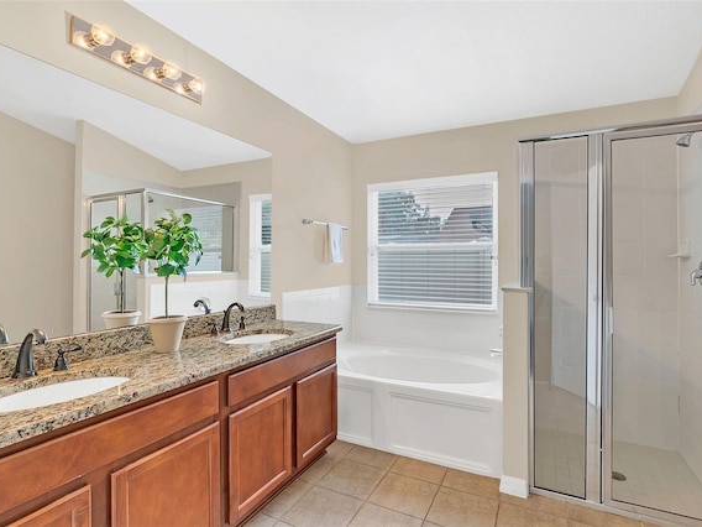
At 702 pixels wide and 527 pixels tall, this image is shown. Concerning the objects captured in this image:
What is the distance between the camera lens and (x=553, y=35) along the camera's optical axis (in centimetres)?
195

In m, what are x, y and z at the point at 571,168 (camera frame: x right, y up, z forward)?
(1.21, 0.52, 1.99)

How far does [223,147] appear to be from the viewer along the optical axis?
2.31 metres

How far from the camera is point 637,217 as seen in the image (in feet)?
6.35

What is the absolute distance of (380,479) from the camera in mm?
2169

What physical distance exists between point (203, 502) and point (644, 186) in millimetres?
2594

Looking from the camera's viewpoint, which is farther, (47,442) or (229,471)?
(229,471)

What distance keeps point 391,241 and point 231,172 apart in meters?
1.80

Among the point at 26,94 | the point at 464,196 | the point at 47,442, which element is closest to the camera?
the point at 47,442

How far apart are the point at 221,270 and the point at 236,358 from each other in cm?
82

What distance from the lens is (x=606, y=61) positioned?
7.19 ft

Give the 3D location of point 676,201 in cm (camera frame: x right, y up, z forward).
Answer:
(178, 34, 197)

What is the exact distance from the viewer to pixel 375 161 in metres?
3.68

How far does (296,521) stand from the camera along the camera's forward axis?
5.97ft

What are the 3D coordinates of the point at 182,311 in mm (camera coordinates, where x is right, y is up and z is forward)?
(-916, -260, 2034)

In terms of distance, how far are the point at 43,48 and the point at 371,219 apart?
2694 mm

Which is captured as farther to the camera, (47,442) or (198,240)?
(198,240)

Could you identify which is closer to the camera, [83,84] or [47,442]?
[47,442]

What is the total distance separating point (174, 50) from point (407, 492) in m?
2.73

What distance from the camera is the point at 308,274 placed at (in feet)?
10.2

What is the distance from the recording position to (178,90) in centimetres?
203

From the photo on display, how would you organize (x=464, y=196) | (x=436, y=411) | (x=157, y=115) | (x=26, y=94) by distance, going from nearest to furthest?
(x=26, y=94), (x=157, y=115), (x=436, y=411), (x=464, y=196)

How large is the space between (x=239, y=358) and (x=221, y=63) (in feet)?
5.90
